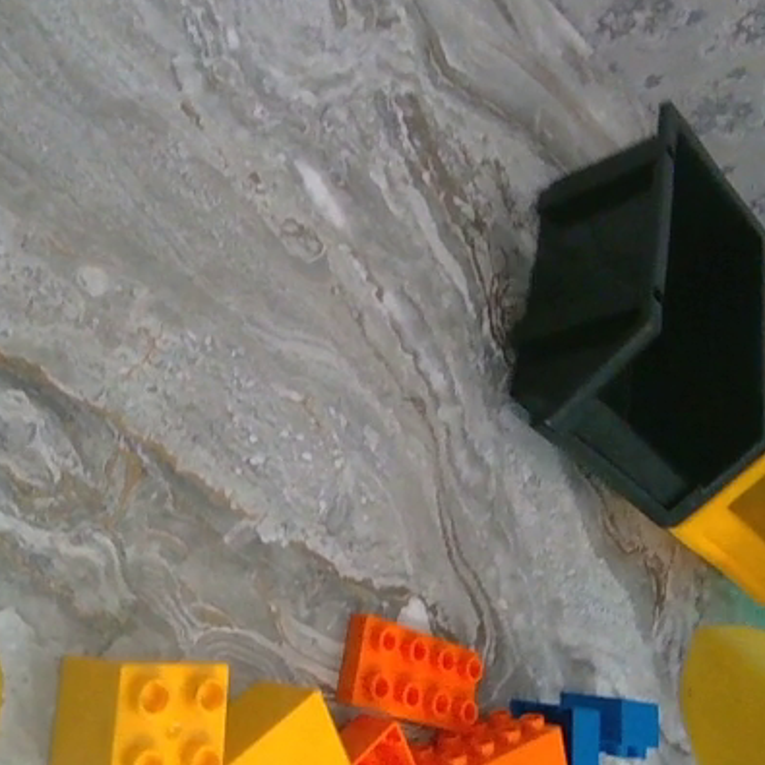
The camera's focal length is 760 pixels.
<question>If the gripper's fingertips can travel only 0.14 m, is the orange-red brick at (411, 669) out of reach? True or false?</question>
<answer>true</answer>
<question>The orange-red brick at (411, 669) stays put; if you carried the yellow brick at (146, 727) there, would you move it right or left across the image?</question>
<answer>right</answer>
<question>Compared to the blue brick at (611, 721), does the orange-red brick at (411, 669) lie to the left or the right in this wrist-camera image?</question>
<answer>left</answer>
<question>With the orange-red brick at (411, 669) as the destination, does the yellow brick at (146, 727) travel closer to the camera or farther from the camera?</question>
<answer>farther</answer>
<question>Relative to the camera, is the yellow brick at (146, 727) closer or farther than the blue brick at (611, 721)?</question>
<answer>closer</answer>
